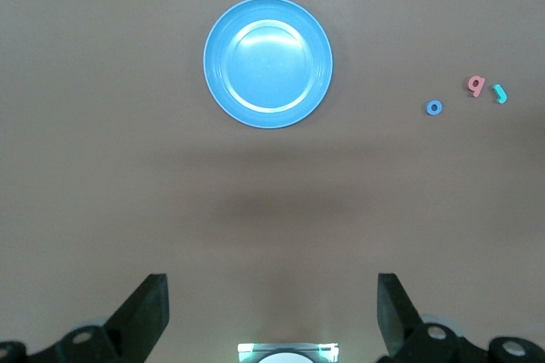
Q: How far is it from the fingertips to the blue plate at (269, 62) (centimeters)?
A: It measures 44.3 cm.
